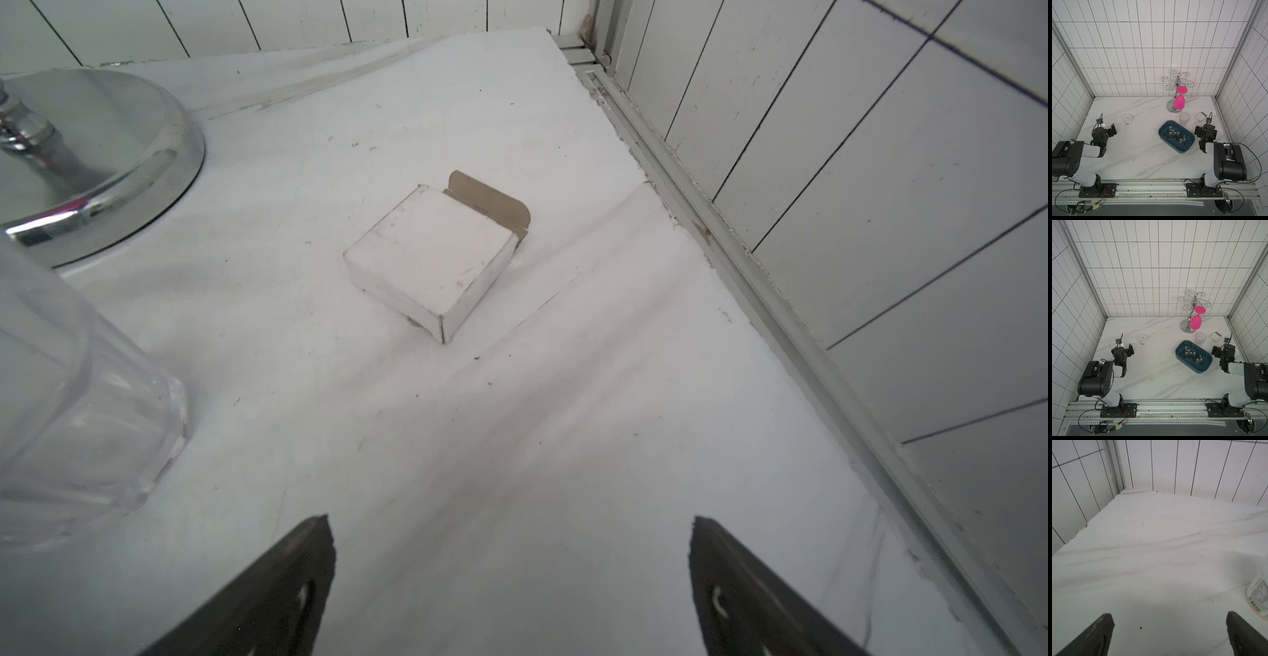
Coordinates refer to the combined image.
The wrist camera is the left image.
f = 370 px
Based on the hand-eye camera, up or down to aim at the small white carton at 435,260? up
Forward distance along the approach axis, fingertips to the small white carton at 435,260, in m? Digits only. 0.105
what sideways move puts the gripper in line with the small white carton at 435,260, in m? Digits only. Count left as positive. +0.039
